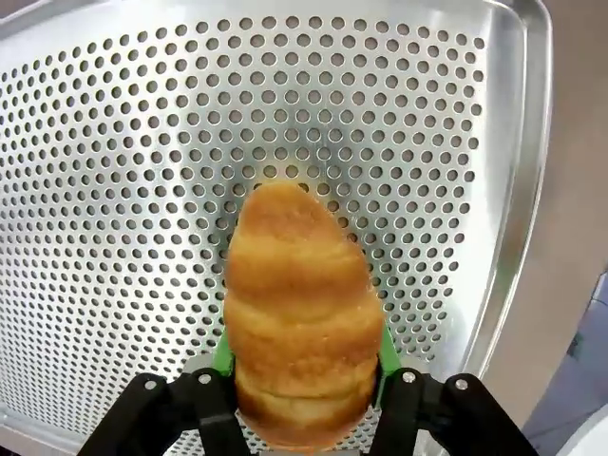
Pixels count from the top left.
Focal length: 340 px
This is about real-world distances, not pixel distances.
distance pixel column 362, row 45 and pixel column 490, row 397
Around 12.5cm.
distance pixel column 416, row 285 and pixel column 566, row 132
Around 10.4cm.
distance pixel column 504, row 16 and pixel column 159, row 330
Around 21.4cm.
What's the range from the camera to pixel column 566, row 132?
Somewhere near 12.3cm.
I need to know if pixel column 159, row 330 is closer than 22cm to the camera.
Yes
What's the camera's distance to pixel column 362, row 45?
11.0cm, roughly.
